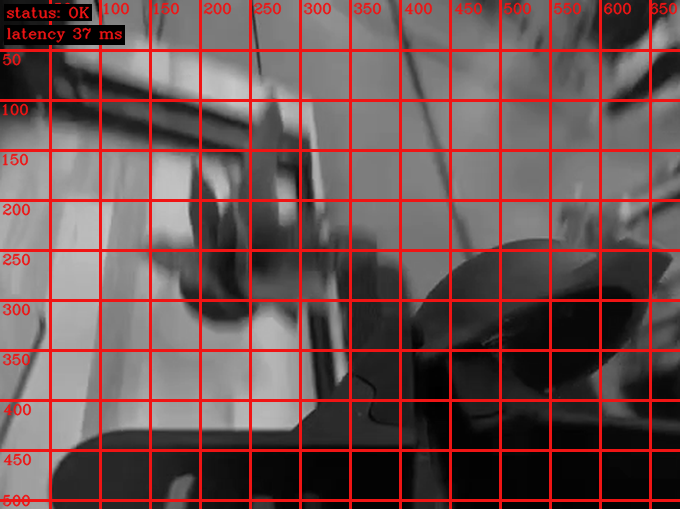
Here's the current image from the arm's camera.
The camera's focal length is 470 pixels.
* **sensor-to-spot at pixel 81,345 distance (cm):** 43.2
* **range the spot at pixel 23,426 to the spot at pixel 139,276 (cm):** 16.7
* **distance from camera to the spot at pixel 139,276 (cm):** 49.4
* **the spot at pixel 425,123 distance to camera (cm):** 275.3
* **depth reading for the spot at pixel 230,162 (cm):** 63.7
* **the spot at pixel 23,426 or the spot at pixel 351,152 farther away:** spot at pixel 351,152
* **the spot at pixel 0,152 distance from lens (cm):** 48.3
